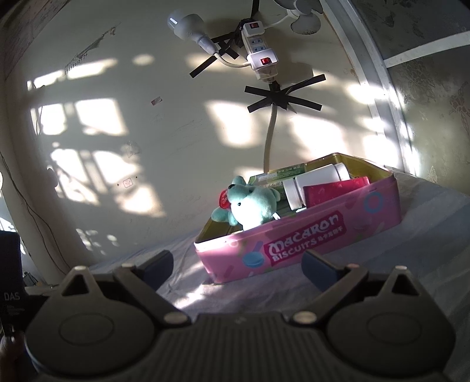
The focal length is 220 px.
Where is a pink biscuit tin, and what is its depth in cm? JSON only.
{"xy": [350, 218], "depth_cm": 25.9}
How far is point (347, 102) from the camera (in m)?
0.528
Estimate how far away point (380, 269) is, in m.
0.203
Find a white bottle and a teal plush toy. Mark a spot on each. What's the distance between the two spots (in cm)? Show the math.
White bottle: at (332, 173), depth: about 31.9 cm
Teal plush toy: at (250, 206), depth: about 34.0 cm
Difference across the image: about 13.7 cm
Depth difference = 34.0 - 31.9 = 2.1 cm
Distance = sqrt(difference across the image^2 + depth difference^2) = sqrt(13.7^2 + 2.1^2) = 13.9 cm
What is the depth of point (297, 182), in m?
0.338
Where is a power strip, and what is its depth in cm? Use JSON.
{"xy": [261, 57], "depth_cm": 44.6}
